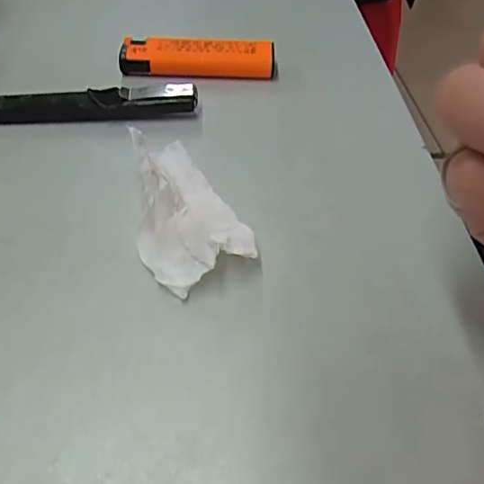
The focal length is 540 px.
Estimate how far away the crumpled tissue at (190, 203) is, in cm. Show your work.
Opposite edges: (132, 127), (237, 255)
True size: about 6.1 cm
Apparent size = sqrt((237 - 132)^2 + (255 - 127)^2) = 166 px
Depth = focal length * true size / apparent size = 540 * 6.1 / 166 = 19.8 cm
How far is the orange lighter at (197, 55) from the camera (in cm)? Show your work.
Opposite edges: (119, 55), (275, 60)
True size: about 8.2 cm
Apparent size = sqrt((275 - 119)^2 + (60 - 55)^2) = 156 px
Depth = focal length * true size / apparent size = 540 * 8.2 / 156 = 28.4 cm
